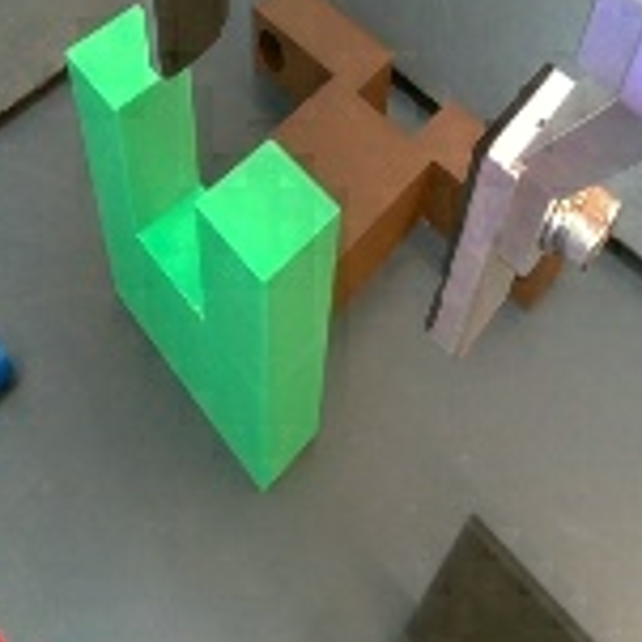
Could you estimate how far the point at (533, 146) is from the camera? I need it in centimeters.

roughly 10.7 cm

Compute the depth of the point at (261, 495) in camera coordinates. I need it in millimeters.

roughly 257 mm

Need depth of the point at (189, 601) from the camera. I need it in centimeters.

roughly 23.7 cm

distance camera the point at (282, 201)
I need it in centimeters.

roughly 19.0 cm

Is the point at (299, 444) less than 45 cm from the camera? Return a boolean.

true

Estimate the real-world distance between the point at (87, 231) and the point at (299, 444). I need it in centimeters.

roughly 13.2 cm

